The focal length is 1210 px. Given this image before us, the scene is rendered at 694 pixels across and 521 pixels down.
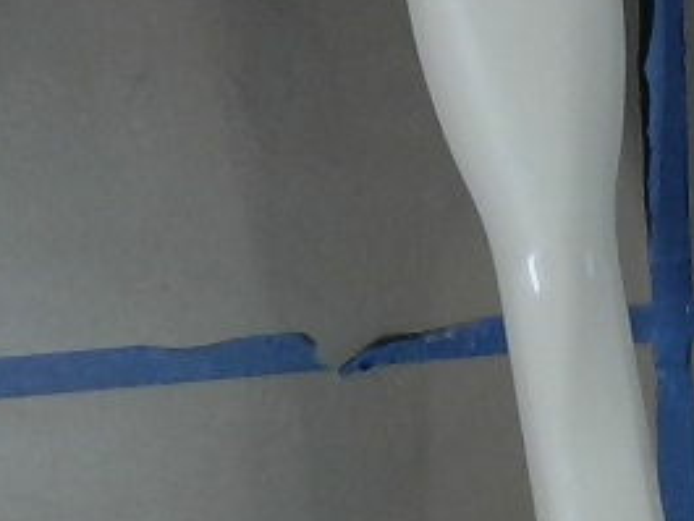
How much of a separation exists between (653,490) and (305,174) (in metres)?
0.107

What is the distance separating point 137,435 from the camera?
0.295 meters

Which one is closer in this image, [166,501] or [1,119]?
[1,119]

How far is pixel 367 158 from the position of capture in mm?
272

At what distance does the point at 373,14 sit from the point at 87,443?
0.121 m

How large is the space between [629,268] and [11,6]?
0.146 metres

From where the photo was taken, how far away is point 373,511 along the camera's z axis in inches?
11.67

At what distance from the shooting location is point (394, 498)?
295 mm

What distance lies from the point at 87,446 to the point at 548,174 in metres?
0.140

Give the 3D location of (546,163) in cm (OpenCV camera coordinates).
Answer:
(3.5, -1.7, 21.3)

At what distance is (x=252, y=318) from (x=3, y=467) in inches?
2.75

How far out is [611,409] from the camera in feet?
0.699

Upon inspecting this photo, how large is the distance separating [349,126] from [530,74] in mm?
68

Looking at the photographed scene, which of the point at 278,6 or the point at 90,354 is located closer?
the point at 278,6

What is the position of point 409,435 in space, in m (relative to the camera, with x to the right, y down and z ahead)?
(0.015, 0.042, 0.290)

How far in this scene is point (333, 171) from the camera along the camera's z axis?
27.4cm

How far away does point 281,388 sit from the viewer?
28.9 centimetres

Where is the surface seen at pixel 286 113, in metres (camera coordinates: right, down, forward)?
(-0.013, -0.032, 0.271)

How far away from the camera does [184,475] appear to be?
0.297 meters

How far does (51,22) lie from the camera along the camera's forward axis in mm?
270
